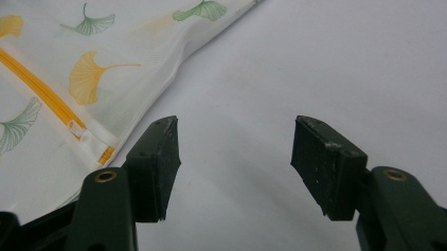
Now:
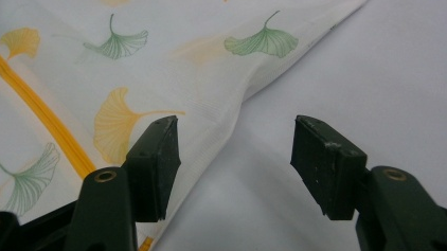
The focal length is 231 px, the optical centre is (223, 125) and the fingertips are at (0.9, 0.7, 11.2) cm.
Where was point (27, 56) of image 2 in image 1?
[12, 36]
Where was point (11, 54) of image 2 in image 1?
out of view
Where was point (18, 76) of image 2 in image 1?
[4, 52]
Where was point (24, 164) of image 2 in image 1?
[12, 115]
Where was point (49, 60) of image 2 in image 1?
[31, 38]
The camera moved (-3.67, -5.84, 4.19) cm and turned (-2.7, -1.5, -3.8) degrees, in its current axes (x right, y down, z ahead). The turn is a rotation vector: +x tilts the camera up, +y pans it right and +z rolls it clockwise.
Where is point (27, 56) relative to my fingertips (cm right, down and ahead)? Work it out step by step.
Match in image 1: (12, 36)
Lens distortion: small
Without the rotation = (12, 36) rotated by (2.7, 1.5, 3.8) degrees = (25, 12)
Disparity in y = 12 - 56 = -44 px
Pixels from centre = 12 - 125 = -113 px
Depth = (focal length * move down - pixels from centre * move ahead) / disparity = (231 * (-5.84) - (-113) * 4.19) / (-44) = (-1349.04 - (-473.47)) / (-44) = -875.57 / (-44) = 19.9 cm
Right of the camera ~ -17.1 cm
Down from the camera ~ -6.0 cm
From the fingertips = (right, down, depth) - fingertips = (-17.1, -6.0, 19.9) - (0.9, 0.7, 11.2) = (-18.0, -6.7, 8.7) cm
If I closed now, would that point be between the fingertips? no
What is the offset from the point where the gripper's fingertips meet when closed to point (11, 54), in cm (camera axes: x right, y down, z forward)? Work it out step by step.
Match in image 1: out of view, so can't triangulate
Estimated depth ~ 20.7 cm
Right of the camera ~ -19.2 cm
Down from the camera ~ -6.4 cm
From the fingertips = (right, down, depth) - fingertips = (-19.2, -6.4, 20.7) - (0.9, 0.7, 11.2) = (-20.1, -7.1, 9.5) cm
If I closed now, would that point be between the fingertips? no
